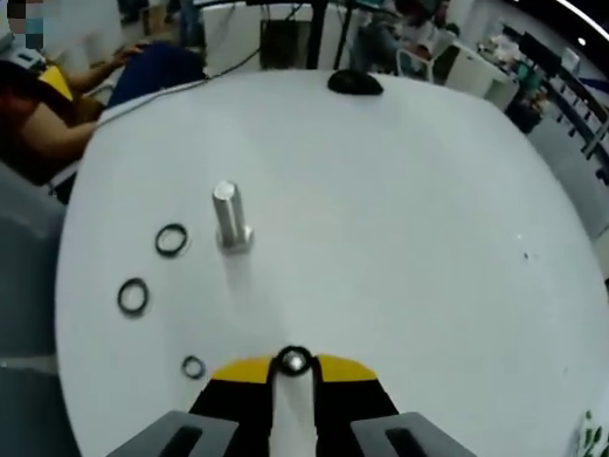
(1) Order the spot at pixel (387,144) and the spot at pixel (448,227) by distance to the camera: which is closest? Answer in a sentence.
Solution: Looking at the spot at pixel (387,144) and the spot at pixel (448,227), the camera sits closer to the spot at pixel (448,227).
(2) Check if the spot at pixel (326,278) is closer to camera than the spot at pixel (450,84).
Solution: Yes.
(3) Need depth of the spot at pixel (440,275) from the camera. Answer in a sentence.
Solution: The spot at pixel (440,275) sits 22.4 centimetres from the camera.
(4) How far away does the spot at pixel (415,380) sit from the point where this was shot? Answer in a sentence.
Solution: The spot at pixel (415,380) is at a depth of 16.6 centimetres.
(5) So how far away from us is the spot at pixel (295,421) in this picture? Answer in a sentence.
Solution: The camera is separated from the spot at pixel (295,421) by 14.1 centimetres.
